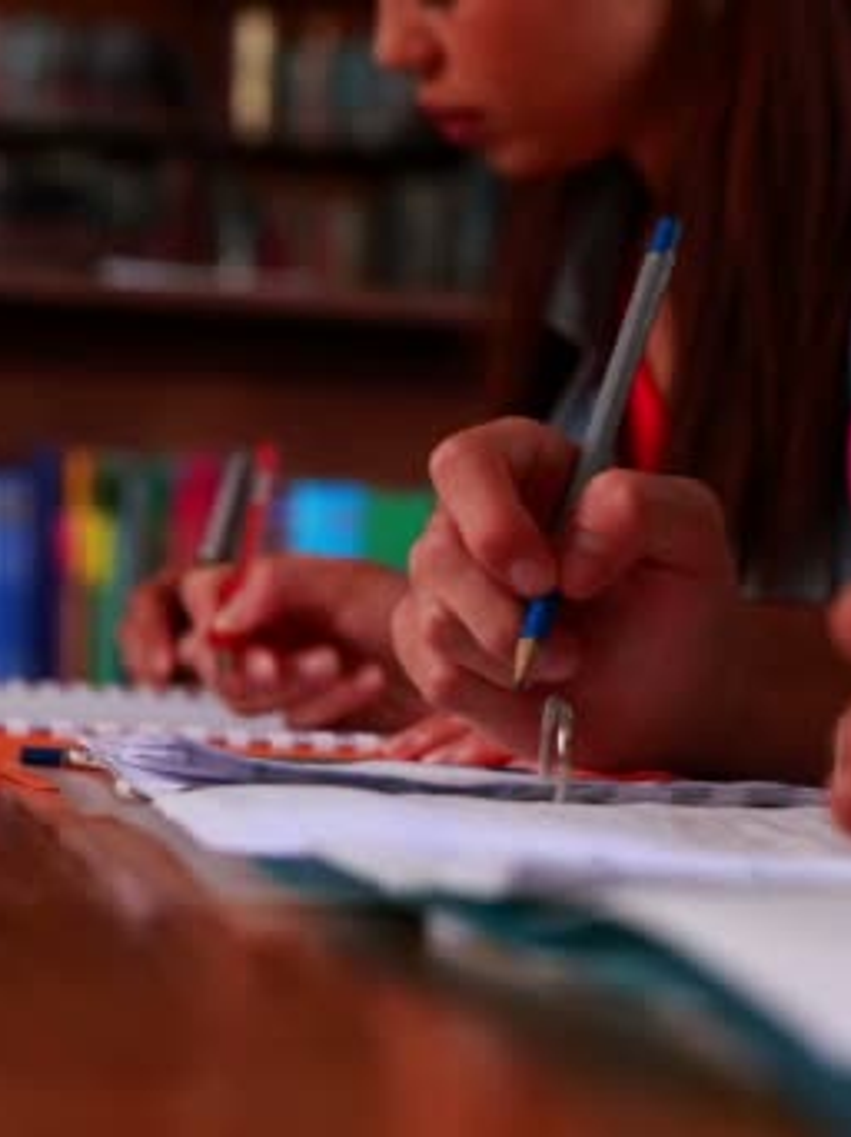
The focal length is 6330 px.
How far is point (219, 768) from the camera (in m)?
1.627
